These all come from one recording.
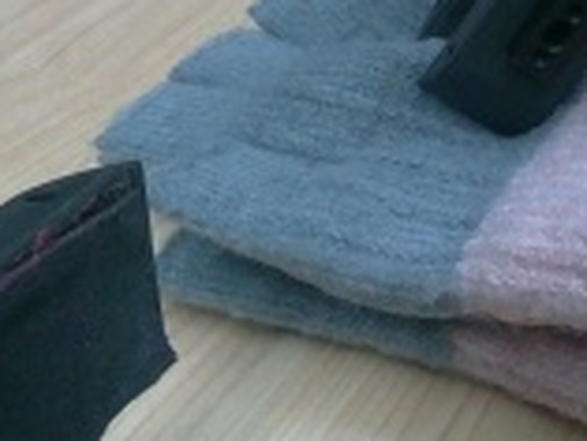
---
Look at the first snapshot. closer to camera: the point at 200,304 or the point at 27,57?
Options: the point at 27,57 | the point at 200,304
the point at 200,304

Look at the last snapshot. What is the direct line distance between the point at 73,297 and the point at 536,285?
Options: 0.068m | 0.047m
0.068m

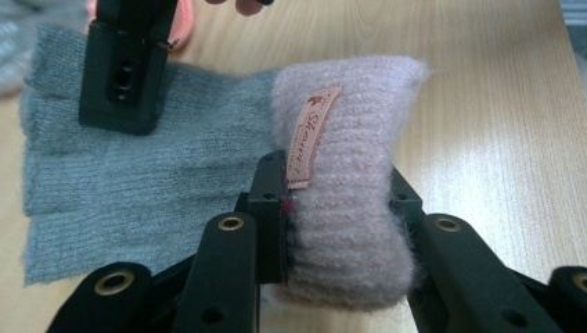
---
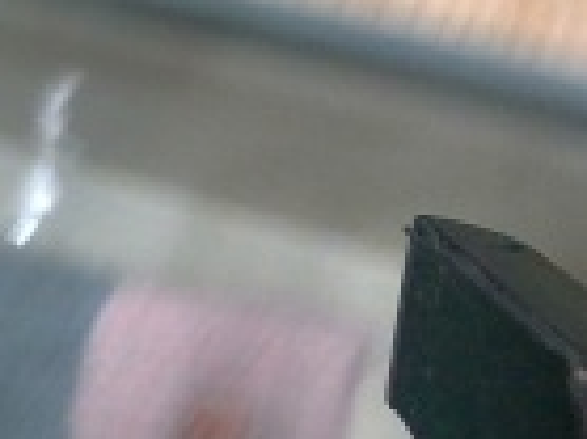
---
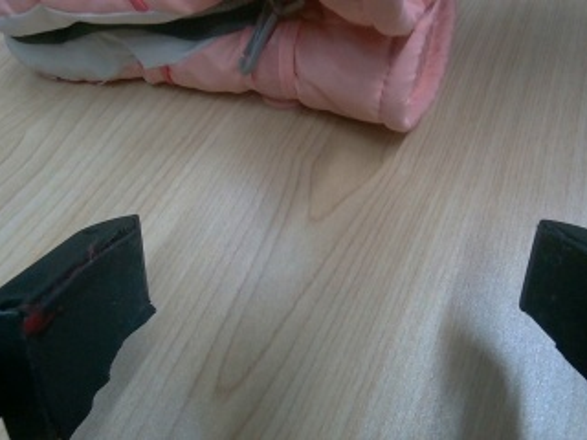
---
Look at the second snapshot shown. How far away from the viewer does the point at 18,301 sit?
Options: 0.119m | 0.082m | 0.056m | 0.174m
0.174m

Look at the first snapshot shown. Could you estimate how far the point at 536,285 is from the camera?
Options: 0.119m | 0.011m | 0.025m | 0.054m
0.119m

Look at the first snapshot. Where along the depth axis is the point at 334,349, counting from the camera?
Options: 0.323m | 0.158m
0.158m

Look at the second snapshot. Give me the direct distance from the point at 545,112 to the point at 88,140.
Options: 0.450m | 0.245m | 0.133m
0.245m

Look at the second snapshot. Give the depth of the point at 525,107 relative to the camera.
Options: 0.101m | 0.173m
0.173m

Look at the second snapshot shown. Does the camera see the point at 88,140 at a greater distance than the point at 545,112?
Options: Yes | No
No

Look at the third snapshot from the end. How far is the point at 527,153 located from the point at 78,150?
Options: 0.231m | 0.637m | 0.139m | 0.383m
0.231m

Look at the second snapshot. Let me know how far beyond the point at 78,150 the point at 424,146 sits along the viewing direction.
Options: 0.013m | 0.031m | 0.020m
0.031m

